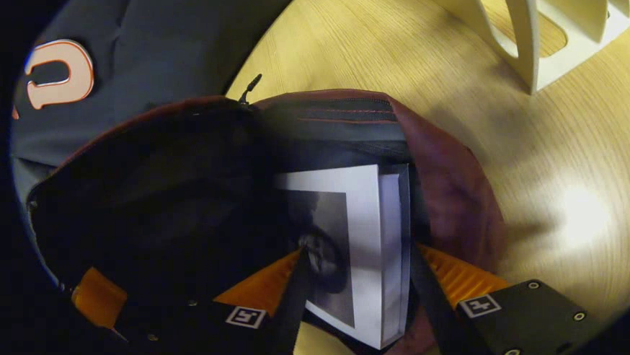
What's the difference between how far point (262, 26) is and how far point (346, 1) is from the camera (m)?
0.15 meters.
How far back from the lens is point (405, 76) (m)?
0.18 meters.
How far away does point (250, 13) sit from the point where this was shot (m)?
0.33 meters.
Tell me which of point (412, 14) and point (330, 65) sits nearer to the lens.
Point (412, 14).
